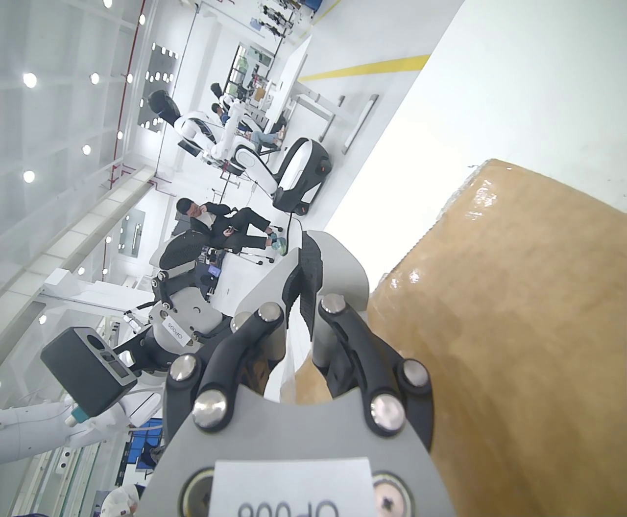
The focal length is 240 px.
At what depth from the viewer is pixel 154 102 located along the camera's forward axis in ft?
5.43

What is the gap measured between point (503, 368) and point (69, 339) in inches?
10.32

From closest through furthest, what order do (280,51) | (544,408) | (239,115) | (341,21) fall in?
(544,408), (239,115), (341,21), (280,51)

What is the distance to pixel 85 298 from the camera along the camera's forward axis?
508.2 centimetres

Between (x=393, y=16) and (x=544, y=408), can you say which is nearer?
(x=544, y=408)

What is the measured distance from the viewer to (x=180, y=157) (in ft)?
20.76

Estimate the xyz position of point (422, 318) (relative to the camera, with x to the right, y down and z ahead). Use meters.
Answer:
(0.054, 0.034, 0.107)

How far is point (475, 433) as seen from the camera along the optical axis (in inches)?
2.96

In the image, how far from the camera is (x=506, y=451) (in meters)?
0.07

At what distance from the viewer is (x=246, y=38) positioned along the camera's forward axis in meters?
5.20

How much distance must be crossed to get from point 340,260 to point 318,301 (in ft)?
0.06

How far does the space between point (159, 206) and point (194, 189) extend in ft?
3.52

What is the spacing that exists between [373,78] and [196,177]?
5.92m

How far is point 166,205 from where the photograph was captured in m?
6.50

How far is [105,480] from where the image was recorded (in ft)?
12.85

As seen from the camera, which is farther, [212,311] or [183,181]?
[183,181]

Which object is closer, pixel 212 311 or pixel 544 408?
pixel 544 408

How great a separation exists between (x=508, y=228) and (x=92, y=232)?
287.09 inches

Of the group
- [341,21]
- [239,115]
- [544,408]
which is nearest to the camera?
[544,408]

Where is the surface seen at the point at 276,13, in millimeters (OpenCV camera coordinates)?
(-647, -4950, 4672)

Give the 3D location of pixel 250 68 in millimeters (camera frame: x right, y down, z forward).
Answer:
(-1353, -4256, 5422)

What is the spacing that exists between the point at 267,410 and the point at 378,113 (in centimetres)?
198.0

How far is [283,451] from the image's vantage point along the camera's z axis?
4.9 centimetres
